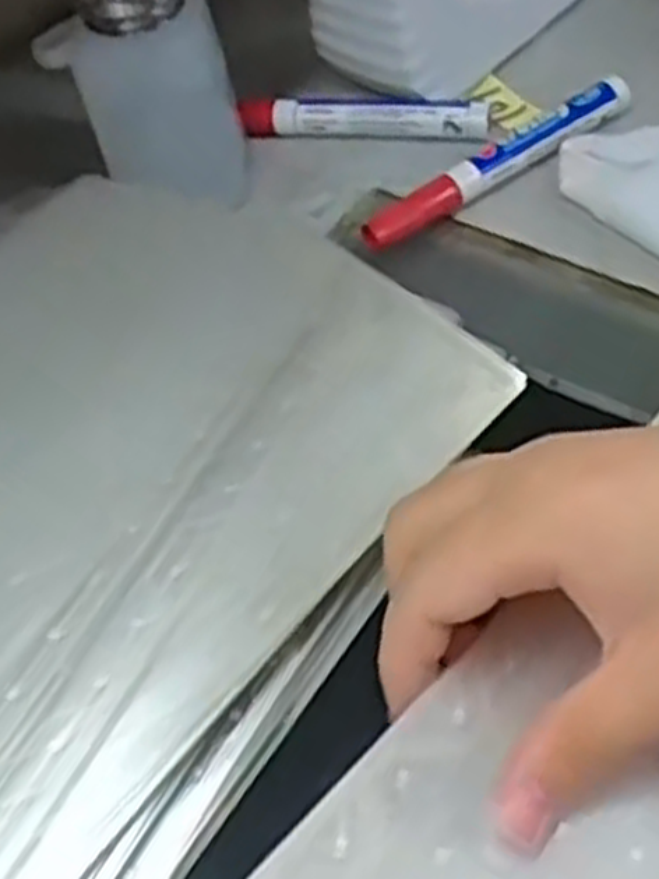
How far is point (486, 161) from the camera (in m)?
0.464
